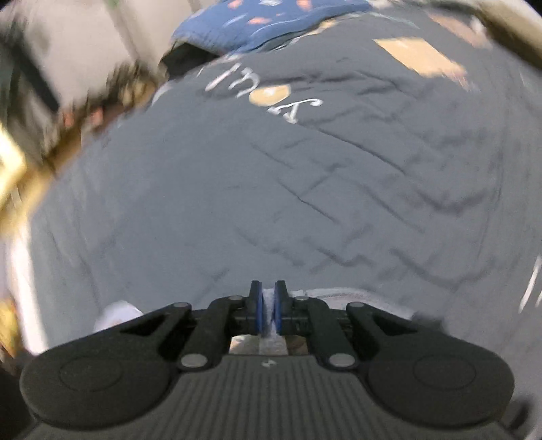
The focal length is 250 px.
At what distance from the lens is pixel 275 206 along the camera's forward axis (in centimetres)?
28.0

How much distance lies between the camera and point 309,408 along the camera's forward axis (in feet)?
0.128

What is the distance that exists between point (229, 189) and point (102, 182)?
25.0 centimetres

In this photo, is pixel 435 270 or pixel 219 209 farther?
pixel 219 209

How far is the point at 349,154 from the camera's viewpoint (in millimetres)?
296

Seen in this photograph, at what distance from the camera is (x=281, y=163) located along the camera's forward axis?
1.012ft

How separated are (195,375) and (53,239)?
1.592ft

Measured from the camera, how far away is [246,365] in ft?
0.174

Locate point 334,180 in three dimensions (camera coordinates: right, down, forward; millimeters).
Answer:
(78, -54, 283)

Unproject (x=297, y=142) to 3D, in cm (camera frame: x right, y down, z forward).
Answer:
(3.9, -11.2, 32.0)

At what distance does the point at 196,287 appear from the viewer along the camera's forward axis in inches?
10.00

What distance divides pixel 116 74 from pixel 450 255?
2.093 m

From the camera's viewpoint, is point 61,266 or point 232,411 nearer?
point 232,411

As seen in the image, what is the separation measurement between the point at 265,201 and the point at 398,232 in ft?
0.496

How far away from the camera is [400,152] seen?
28.6 cm

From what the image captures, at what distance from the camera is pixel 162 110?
0.417 m

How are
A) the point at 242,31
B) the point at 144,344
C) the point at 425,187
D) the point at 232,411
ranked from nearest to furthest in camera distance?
the point at 232,411 < the point at 144,344 < the point at 425,187 < the point at 242,31

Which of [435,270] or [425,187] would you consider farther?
[425,187]

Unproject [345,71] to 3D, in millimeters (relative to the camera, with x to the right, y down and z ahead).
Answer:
(142, -285, 382)

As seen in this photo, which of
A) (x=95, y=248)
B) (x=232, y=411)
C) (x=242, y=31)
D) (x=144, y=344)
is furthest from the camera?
(x=242, y=31)

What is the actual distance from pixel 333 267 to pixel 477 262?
170 millimetres

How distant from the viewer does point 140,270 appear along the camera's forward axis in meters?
0.277

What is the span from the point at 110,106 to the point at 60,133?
483 mm
